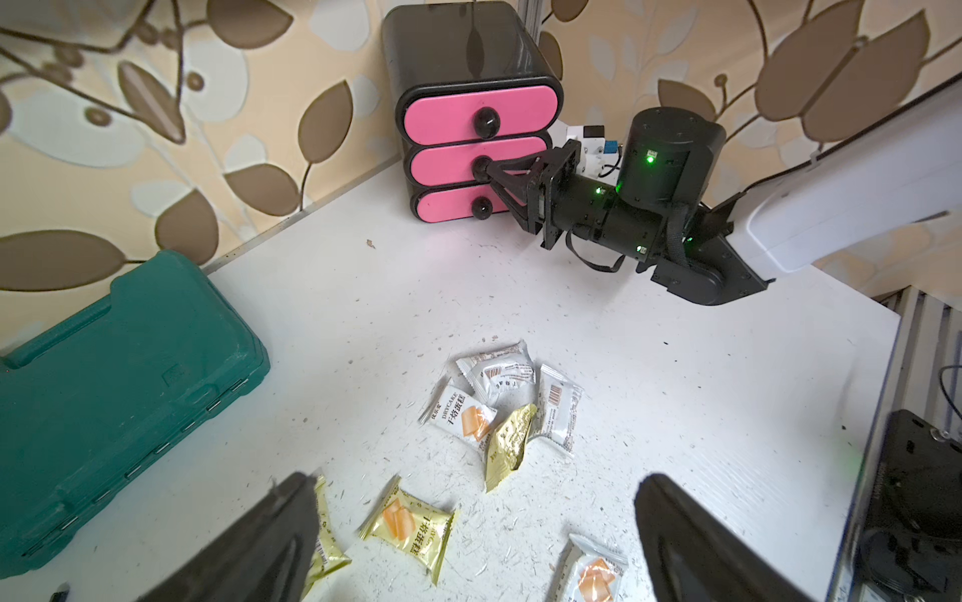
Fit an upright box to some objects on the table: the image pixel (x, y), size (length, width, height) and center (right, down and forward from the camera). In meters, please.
gold snack packet: [505, 449]; [0.078, 0.033, 0.037]; [0.026, 0.135, 0.334] m
white snack packet: [456, 412]; [0.073, 0.039, 0.024]; [-0.022, 0.114, 0.352] m
white snack packet: [558, 399]; [0.075, 0.048, 0.022]; [0.081, 0.108, 0.363] m
white snack packet: [489, 374]; [0.083, 0.054, 0.026]; [0.021, 0.075, 0.377] m

